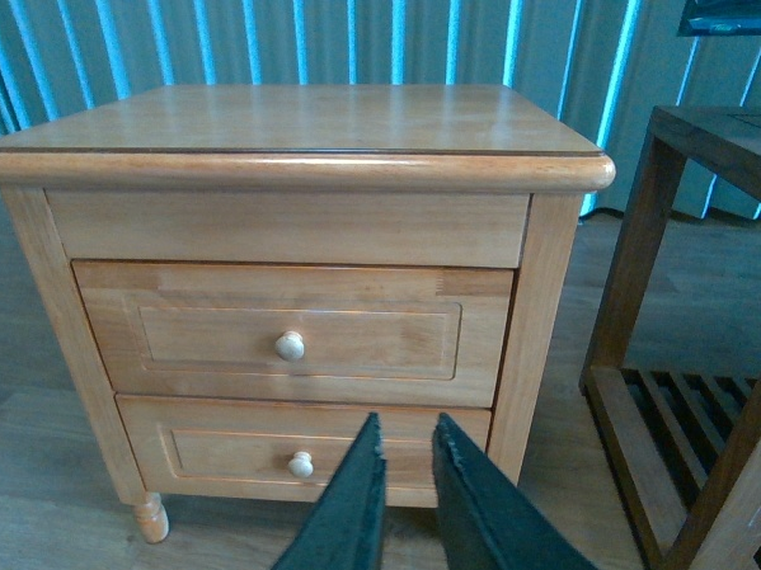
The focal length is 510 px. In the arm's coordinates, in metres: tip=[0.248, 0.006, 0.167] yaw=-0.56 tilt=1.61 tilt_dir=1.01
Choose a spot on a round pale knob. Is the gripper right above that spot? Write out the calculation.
Round pale knob: pixel (290, 345)
Going straight down, the gripper lands: below the image
Gap right in the image ≈ -0.068 m
Gap up in the image ≈ 0.288 m
Image right, in the arm's axes = (cos(yaw), sin(yaw)) = (cos(-0.56), sin(-0.56)) = (0.847, -0.531)
Image up, in the arm's axes = (-sin(yaw), cos(yaw)) = (0.531, 0.847)
Move = gap right * image right + gap up * image up = -0.068 * (0.847, -0.531) + 0.288 * (0.531, 0.847) = (0.095, 0.280) m
Goal = tip + move = (0.248, 0.006) + (0.095, 0.280) = (0.343, 0.286) m
Distance to move = sqrt(0.095^2 + 0.280^2) = 0.296 m
Lined up (within 0.02 m)? 0.296 >= 0.02, so no
